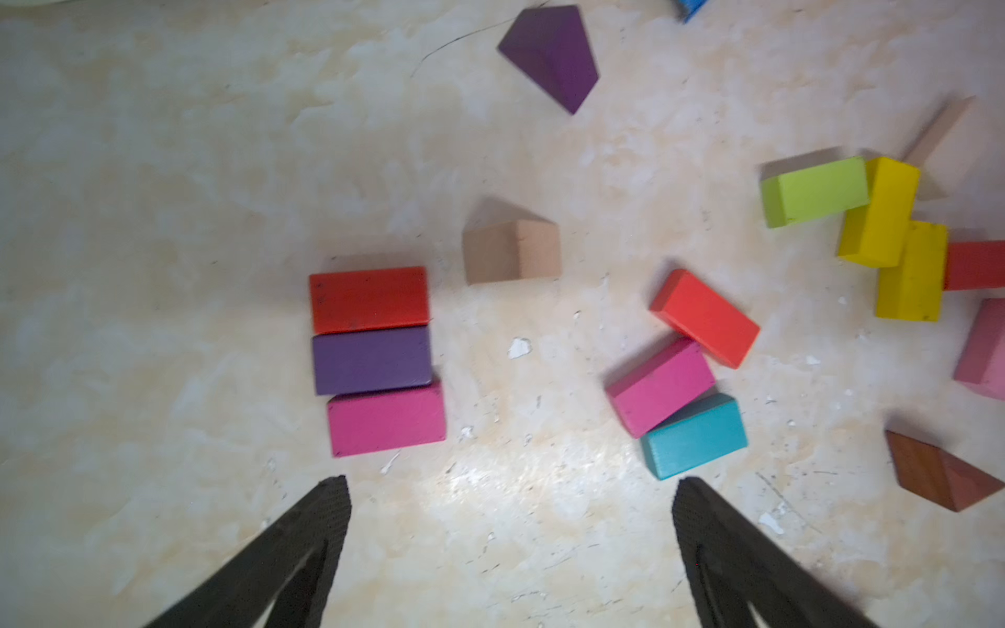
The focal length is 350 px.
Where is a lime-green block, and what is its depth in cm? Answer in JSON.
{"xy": [814, 192], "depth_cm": 21.6}
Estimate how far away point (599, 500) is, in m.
0.221
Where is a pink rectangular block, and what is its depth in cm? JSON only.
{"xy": [668, 382], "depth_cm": 20.9}
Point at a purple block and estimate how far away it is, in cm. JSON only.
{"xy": [546, 44], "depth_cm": 18.0}
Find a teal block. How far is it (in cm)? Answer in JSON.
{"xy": [699, 435], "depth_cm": 21.2}
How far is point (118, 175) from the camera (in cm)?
18.3
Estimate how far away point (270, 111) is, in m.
0.191
